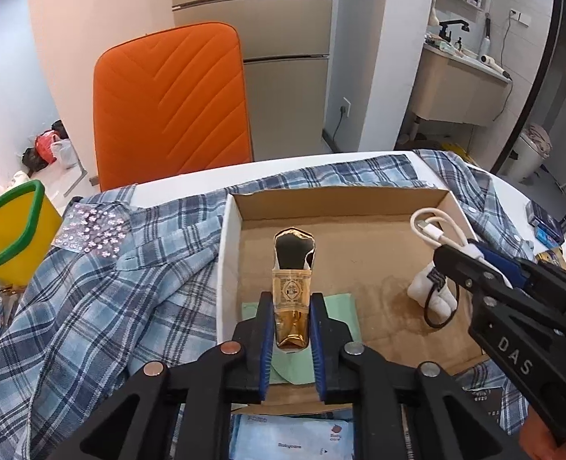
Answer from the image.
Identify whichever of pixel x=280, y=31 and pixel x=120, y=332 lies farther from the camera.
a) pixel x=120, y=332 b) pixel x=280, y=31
b)
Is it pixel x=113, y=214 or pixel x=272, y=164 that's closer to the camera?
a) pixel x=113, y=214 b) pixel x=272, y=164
a)
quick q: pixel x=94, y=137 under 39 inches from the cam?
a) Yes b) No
a)
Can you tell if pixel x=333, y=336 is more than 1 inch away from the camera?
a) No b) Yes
b)
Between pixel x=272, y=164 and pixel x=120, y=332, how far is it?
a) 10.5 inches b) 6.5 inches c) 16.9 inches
a)
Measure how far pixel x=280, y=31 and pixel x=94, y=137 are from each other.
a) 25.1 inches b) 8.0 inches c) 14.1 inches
a)
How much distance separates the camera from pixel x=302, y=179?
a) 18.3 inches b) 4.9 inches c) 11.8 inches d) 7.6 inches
c)
